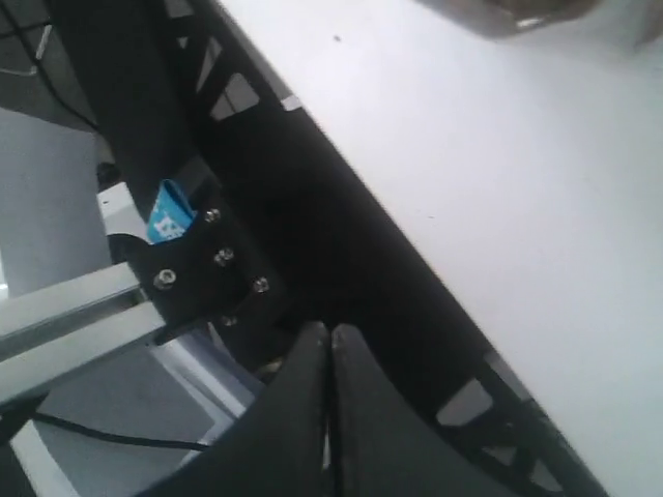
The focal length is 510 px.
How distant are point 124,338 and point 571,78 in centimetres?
20.6

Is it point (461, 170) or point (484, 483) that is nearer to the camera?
point (484, 483)

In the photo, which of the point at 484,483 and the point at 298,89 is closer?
the point at 484,483

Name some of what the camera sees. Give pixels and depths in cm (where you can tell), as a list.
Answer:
- dark bracket (208, 269)
- metal frame rail (62, 322): 20.3 cm

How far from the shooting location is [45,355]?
0.189 m

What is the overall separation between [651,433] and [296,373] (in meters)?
0.188

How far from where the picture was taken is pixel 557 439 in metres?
0.231

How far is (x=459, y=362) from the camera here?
0.251m

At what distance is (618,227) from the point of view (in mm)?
202

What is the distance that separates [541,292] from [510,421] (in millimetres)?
65

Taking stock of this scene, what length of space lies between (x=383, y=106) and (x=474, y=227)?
0.074 metres

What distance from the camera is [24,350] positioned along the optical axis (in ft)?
0.636

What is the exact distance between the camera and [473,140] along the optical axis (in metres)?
0.229

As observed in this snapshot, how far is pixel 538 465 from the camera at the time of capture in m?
0.238

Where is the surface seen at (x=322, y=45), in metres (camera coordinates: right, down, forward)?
(-0.004, -0.095, 0.267)

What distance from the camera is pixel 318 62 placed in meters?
0.271

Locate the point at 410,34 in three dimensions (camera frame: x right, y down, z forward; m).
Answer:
(0.037, -0.089, 0.238)

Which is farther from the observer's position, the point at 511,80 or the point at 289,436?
the point at 511,80
